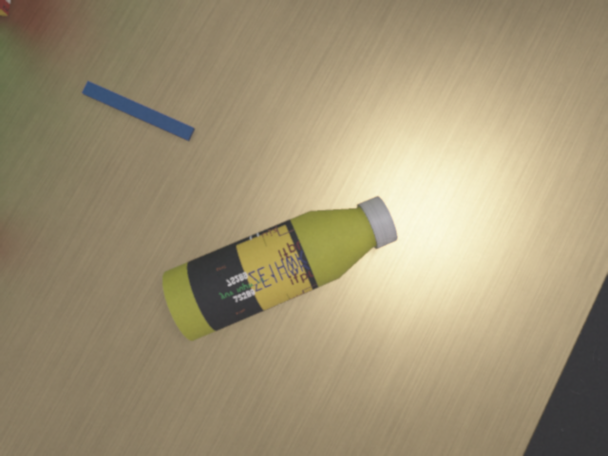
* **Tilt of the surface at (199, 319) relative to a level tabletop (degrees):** 34
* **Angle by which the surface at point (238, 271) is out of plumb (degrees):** 79
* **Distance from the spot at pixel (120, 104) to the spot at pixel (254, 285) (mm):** 158
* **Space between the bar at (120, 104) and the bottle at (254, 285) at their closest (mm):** 79
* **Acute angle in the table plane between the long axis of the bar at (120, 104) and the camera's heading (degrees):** 68
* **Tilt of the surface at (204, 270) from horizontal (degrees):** 34
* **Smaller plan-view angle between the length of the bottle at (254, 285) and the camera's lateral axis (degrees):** 23
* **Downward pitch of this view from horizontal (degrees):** 85
